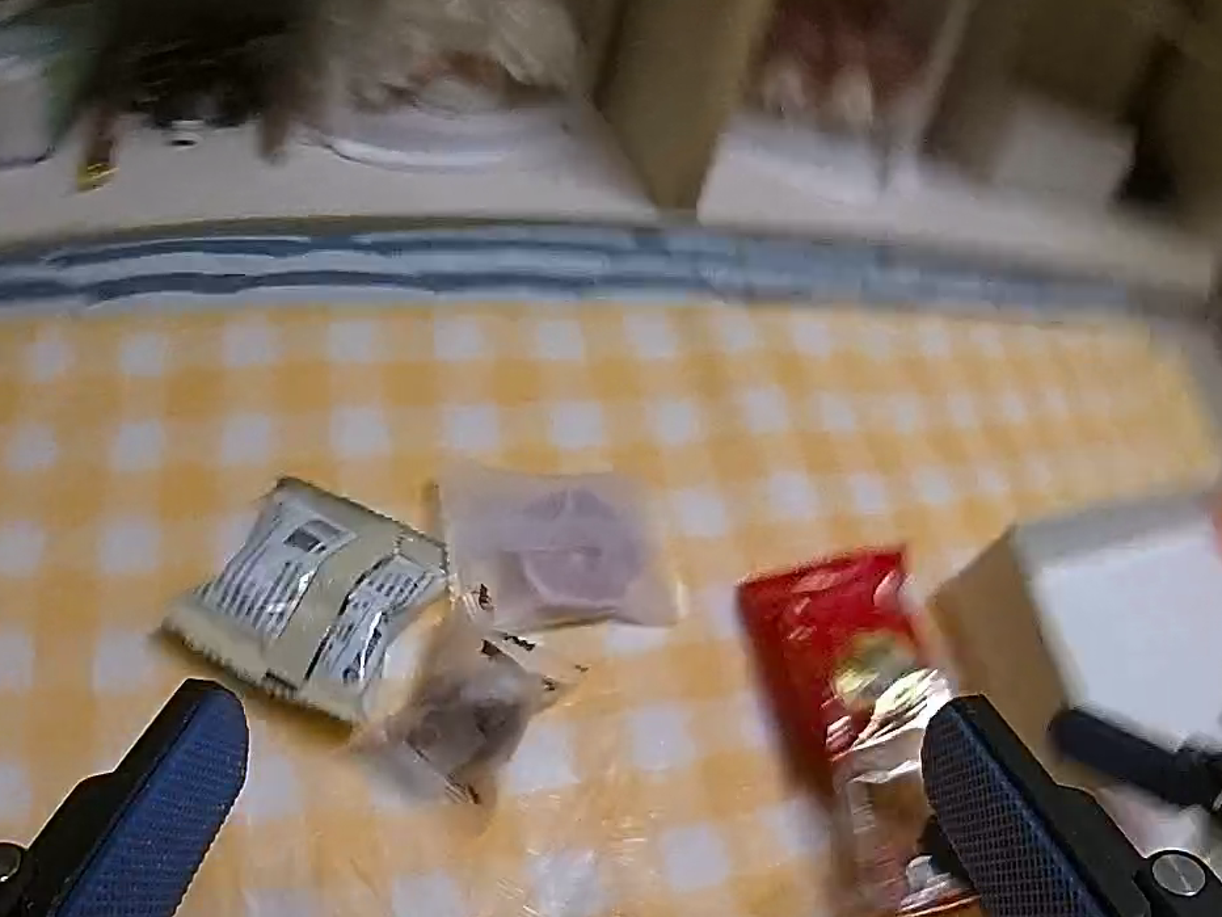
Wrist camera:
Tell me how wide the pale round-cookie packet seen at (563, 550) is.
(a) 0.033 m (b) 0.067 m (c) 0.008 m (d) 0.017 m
(b) 0.067 m
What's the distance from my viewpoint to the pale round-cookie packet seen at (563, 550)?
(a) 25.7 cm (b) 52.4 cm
(a) 25.7 cm
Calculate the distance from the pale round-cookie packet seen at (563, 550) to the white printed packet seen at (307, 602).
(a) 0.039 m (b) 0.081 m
(b) 0.081 m
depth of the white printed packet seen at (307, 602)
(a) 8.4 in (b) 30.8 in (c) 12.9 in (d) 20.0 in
(a) 8.4 in
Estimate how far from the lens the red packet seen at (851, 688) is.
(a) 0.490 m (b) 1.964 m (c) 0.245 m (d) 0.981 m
(c) 0.245 m
